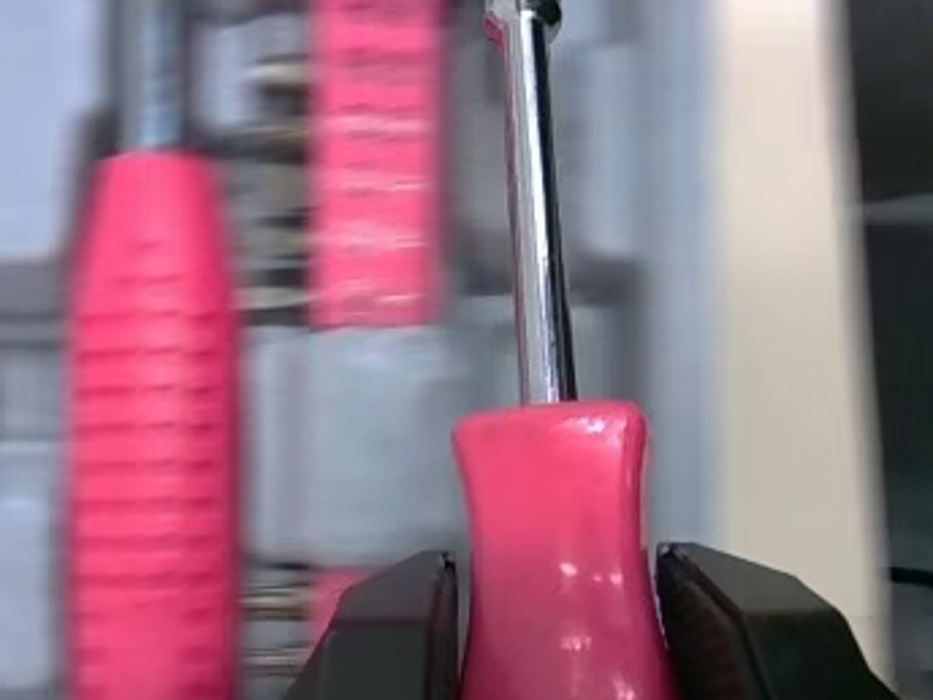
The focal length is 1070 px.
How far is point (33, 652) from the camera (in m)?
0.136
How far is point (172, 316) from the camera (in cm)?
13.1
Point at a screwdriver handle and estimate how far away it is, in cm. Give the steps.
Position in the image: (153, 552)
Opposite edges: (72, 559), (237, 563)
Apparent size = √((237 - 72)² + (563 - 559)²) = 165 px
Real size ≈ 2.0 cm
Distance from the camera = focal length × real size / apparent size = 1070 × 2.0 / 165 = 13.0 cm
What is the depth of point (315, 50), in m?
0.138
